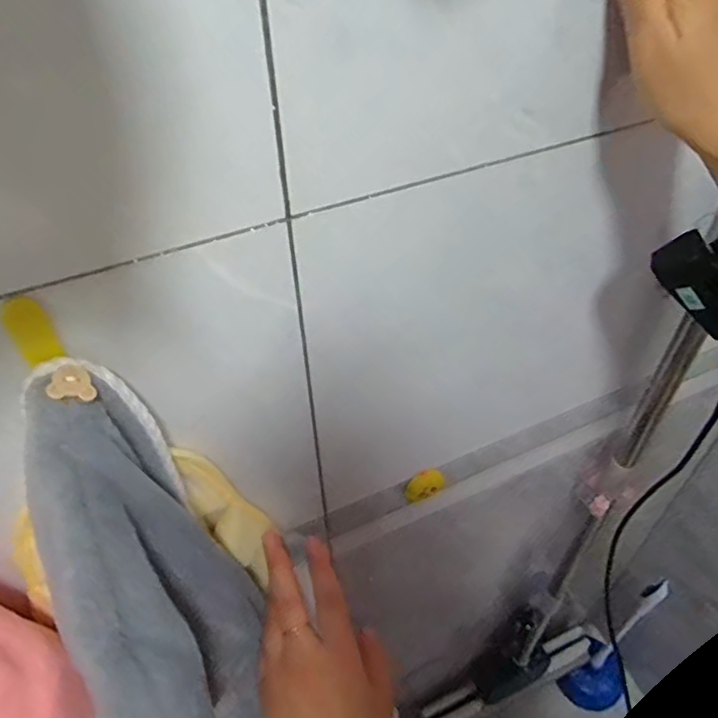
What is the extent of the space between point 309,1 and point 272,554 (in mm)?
316

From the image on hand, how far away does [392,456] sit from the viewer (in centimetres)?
52.2

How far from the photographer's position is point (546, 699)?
1070mm

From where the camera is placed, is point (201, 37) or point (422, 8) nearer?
point (201, 37)

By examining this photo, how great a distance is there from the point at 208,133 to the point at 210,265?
0.066 meters

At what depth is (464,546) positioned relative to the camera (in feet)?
3.287

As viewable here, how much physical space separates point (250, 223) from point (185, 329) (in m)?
0.069

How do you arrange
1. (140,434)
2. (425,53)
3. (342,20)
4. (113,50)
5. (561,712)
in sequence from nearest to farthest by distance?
(113,50) → (342,20) → (425,53) → (140,434) → (561,712)

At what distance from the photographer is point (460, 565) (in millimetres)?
1001

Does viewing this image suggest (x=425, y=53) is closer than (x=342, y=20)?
No

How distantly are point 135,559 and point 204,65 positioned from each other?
0.228m

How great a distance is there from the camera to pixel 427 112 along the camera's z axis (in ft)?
0.950

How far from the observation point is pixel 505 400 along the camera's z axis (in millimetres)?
512

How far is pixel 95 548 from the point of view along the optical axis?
27.7 cm

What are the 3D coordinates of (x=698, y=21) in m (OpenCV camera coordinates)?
(0.157, -0.156, 0.274)

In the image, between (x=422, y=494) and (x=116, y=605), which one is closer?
(x=116, y=605)

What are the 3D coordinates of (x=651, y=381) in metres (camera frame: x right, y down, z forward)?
(0.282, 0.022, 0.573)

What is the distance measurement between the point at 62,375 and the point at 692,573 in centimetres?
92.3

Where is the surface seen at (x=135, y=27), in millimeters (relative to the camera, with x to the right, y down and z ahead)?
(-82, -122, 217)

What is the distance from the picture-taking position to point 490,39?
0.915ft

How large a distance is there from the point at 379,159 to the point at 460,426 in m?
0.288

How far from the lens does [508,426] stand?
529 millimetres

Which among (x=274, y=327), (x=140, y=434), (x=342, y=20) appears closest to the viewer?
(x=342, y=20)
